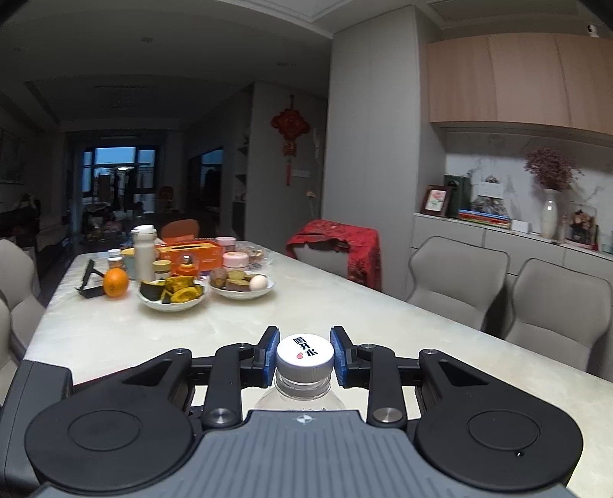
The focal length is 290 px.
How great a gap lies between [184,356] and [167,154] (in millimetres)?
5784

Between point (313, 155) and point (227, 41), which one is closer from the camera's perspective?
point (227, 41)

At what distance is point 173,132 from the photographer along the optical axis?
15.436 feet

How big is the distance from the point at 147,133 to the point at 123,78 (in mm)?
2282

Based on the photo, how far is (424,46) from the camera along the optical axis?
123.5 centimetres

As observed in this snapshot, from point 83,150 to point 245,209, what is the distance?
3.948 metres

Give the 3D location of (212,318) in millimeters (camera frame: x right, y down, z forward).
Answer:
(-197, 114, 572)

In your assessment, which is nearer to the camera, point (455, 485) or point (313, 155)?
point (455, 485)

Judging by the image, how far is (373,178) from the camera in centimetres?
164.0

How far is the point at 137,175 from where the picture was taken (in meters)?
4.623

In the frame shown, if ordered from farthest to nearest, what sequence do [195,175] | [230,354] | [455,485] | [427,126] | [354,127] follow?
[195,175] > [354,127] > [427,126] > [230,354] > [455,485]

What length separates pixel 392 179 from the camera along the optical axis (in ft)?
5.032

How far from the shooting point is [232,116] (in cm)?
328.7

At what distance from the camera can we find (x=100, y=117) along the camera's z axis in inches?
145.83

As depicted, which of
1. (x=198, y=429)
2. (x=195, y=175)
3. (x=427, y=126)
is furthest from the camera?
(x=195, y=175)

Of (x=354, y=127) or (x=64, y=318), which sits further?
(x=354, y=127)

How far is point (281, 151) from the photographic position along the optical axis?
3.168 metres

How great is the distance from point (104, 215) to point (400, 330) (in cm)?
486.4

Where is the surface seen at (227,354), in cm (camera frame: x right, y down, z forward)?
(-2.7, 3.1, 9.2)

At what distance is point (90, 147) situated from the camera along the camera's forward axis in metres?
3.954

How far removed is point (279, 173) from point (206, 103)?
1912mm

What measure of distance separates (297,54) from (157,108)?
3018 mm

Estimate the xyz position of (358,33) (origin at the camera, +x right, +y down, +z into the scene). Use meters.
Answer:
(0.370, -1.644, 1.516)
